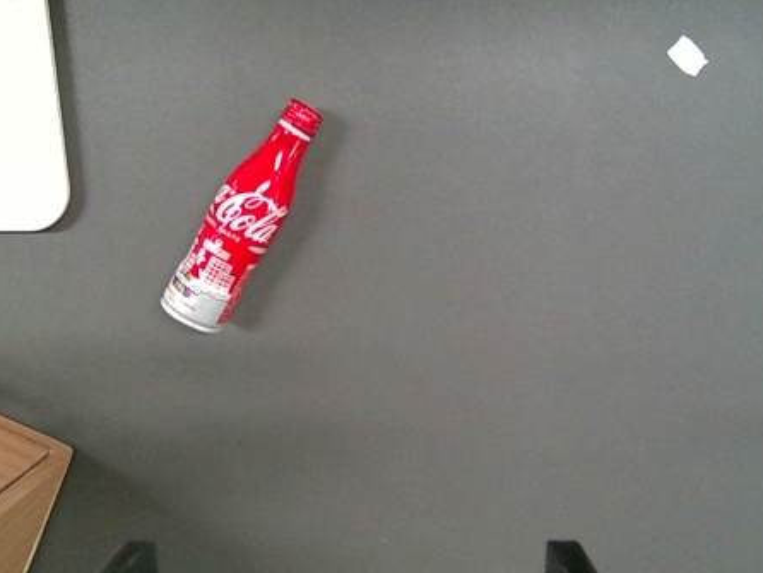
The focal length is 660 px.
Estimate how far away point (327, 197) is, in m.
0.525
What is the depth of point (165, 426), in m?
0.571
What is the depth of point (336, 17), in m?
0.494
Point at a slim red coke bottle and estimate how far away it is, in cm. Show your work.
Position in the image: (247, 214)
Endpoints: (186, 323), (305, 105)
Span in the image = sqrt((305 - 186)^2 + (323 - 105)^2) = 248 px
True span ≈ 18.4 cm
Depth = focal length * true span / span in the image = 660 * 18.4 / 248 = 49.0 cm
